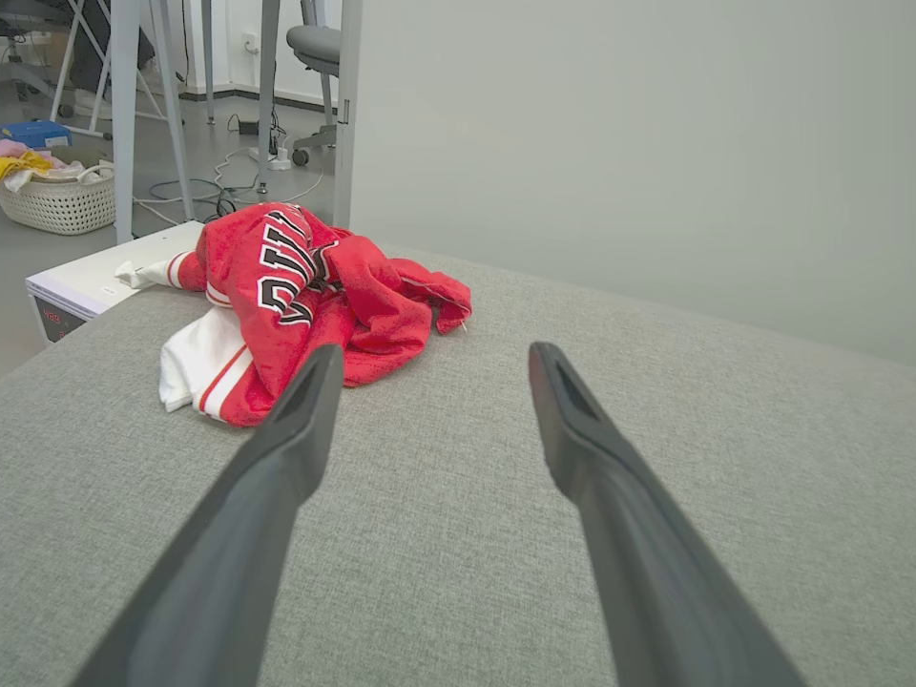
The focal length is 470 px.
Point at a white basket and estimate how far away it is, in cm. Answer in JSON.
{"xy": [61, 206], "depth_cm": 111.6}
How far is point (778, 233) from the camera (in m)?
0.611
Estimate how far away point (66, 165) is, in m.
1.266
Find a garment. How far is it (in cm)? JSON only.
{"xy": [257, 330], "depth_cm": 26.3}
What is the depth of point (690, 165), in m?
0.600
